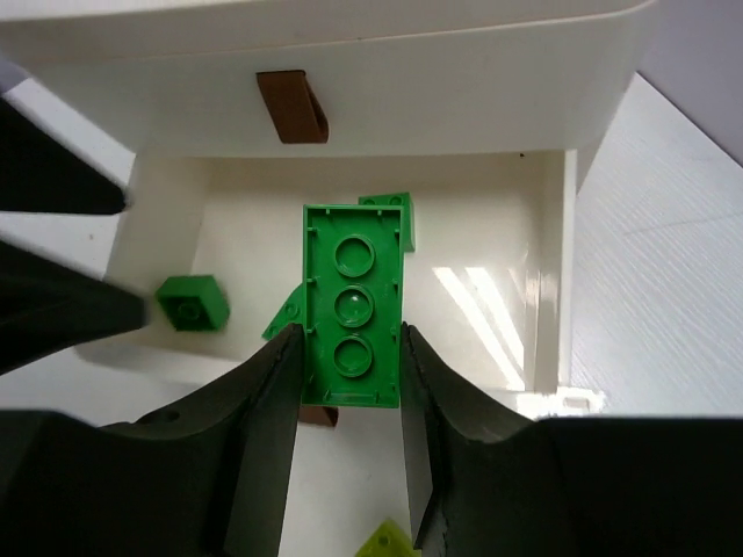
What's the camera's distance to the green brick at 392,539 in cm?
Maybe 30.2cm.
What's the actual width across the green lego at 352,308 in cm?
roughly 3.1cm
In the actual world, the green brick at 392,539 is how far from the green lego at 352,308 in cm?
Roughly 22.8cm in a straight line.
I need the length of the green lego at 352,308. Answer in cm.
Roughly 6.2cm.
